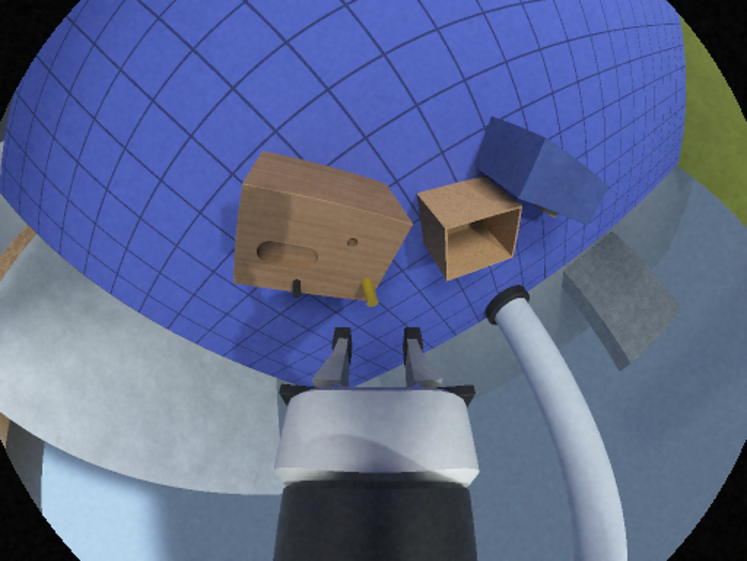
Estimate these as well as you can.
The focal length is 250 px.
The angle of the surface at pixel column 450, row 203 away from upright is 0°.
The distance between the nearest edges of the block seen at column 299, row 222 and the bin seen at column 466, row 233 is 0.033 metres.
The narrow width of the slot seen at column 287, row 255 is 0.018 metres.
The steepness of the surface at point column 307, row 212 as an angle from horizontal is 0°.
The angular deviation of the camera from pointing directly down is 46°.
